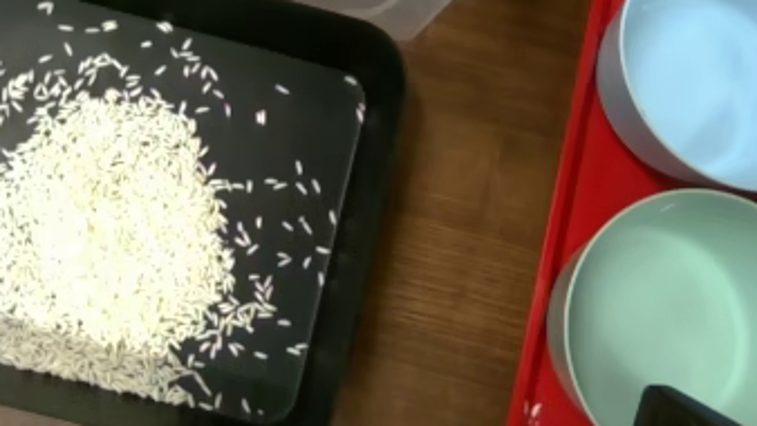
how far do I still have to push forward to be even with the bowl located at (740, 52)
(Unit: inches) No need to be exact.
11
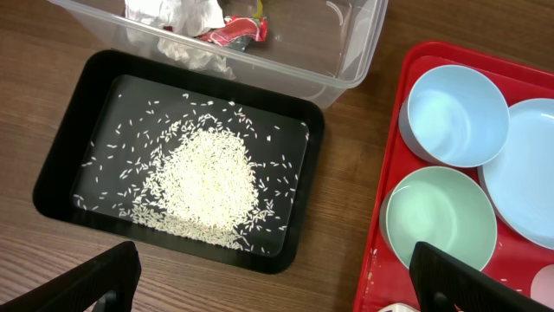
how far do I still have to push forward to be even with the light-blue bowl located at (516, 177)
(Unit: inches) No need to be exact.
9
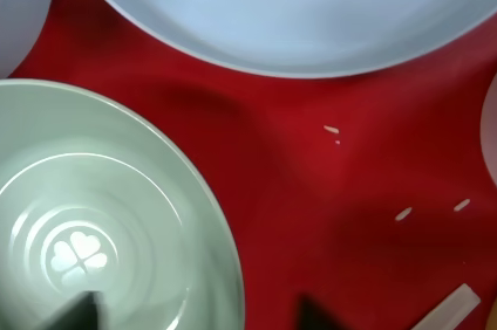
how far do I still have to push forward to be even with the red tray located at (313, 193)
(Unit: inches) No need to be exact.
2
